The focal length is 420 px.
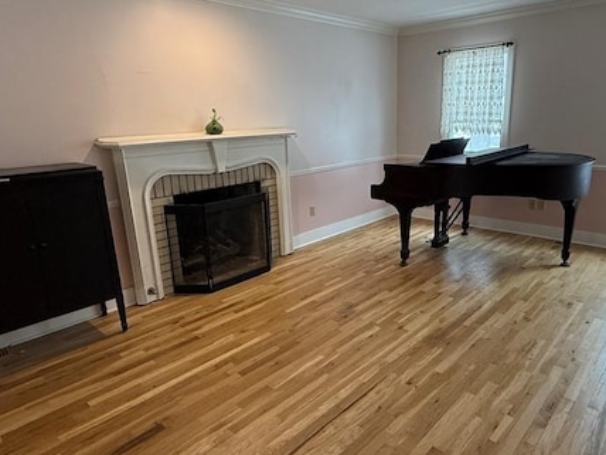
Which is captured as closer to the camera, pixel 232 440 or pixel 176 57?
pixel 232 440

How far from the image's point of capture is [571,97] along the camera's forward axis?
4098 millimetres

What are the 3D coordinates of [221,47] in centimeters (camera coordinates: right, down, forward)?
(-70, -159, 375)

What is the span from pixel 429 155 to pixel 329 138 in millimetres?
1402

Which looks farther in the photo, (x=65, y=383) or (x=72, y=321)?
(x=72, y=321)

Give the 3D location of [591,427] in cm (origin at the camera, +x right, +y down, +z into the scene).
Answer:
(135, 93, 186)

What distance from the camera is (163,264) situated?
3562 mm

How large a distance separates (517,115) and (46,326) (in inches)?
191

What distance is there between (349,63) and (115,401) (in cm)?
413

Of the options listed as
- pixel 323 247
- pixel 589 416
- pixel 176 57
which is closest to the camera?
pixel 589 416

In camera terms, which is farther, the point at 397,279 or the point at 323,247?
the point at 323,247

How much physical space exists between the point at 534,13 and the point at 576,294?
9.72 ft

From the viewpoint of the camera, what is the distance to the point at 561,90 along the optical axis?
13.6 ft

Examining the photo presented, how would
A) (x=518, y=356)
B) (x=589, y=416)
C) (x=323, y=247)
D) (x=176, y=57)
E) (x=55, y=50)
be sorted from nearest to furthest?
(x=589, y=416) < (x=518, y=356) < (x=55, y=50) < (x=176, y=57) < (x=323, y=247)

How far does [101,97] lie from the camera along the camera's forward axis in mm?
3158

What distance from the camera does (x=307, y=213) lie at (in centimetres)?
480

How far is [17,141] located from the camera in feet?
9.38

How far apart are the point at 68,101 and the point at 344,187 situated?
305cm

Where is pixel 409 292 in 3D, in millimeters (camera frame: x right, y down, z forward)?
(885, 532, 3364)

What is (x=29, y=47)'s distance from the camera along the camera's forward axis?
9.24 feet

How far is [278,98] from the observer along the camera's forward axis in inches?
168

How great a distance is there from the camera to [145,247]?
134 inches

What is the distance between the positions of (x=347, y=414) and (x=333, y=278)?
1.76m
